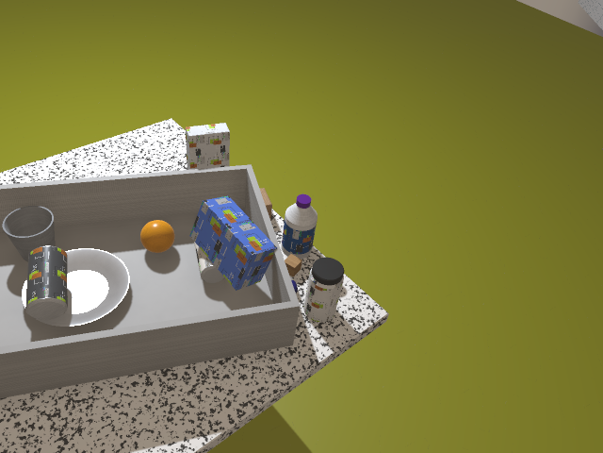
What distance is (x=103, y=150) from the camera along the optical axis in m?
1.34

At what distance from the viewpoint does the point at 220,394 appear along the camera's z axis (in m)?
0.90

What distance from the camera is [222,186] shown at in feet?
3.85

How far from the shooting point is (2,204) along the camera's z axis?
1.05 m

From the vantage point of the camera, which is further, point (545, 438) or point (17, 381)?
point (545, 438)

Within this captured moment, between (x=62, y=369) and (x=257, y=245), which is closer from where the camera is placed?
(x=62, y=369)

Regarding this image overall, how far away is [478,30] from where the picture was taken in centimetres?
424.6

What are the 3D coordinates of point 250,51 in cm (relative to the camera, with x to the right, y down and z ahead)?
(-34.5, -117.4, 352.5)

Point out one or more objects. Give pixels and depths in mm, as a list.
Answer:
- can (47, 283): 912 mm
- jar (323, 289): 954 mm

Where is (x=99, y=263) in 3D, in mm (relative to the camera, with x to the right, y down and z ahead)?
(-406, 75, 1053)

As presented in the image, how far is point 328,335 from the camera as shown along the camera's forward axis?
1008 mm

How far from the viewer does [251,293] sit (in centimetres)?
105.5

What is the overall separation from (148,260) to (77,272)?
0.447 feet

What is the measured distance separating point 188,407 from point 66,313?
0.980 feet

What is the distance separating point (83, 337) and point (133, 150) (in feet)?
2.18

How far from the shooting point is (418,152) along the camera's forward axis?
2.88m

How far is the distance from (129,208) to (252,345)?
1.415ft

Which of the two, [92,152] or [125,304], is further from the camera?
[92,152]
